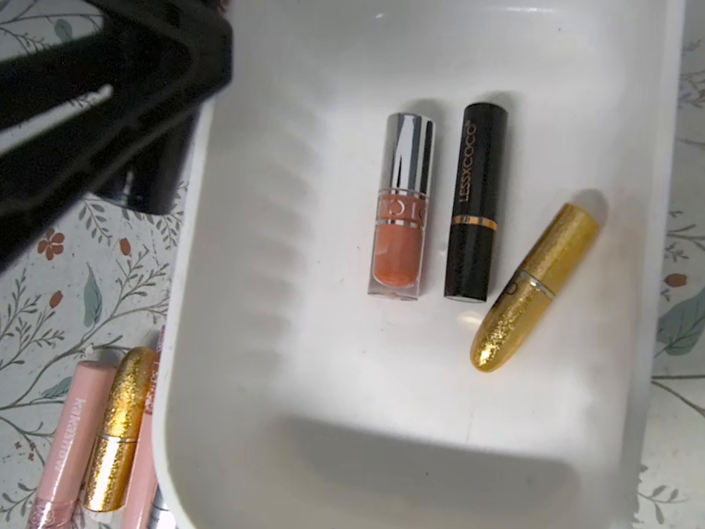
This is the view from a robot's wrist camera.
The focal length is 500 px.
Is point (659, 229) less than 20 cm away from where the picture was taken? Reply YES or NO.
YES.

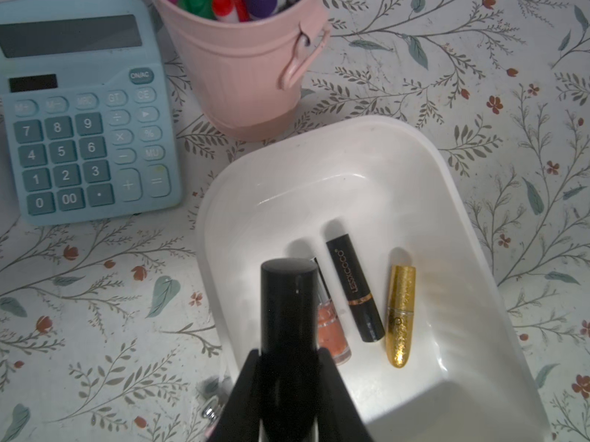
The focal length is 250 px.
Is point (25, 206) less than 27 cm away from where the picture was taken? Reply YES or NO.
YES.

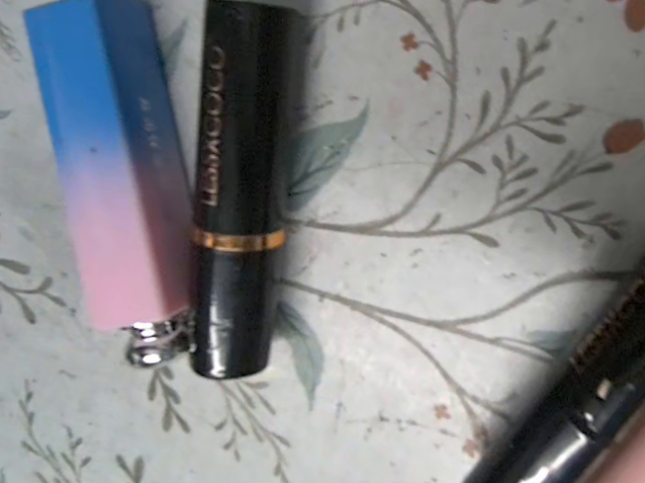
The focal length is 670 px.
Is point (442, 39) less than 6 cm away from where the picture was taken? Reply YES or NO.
NO.

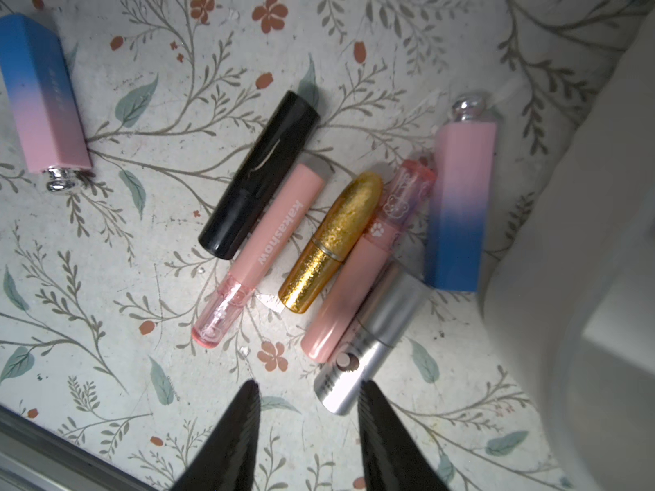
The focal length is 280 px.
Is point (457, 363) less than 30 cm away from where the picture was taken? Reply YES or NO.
YES.

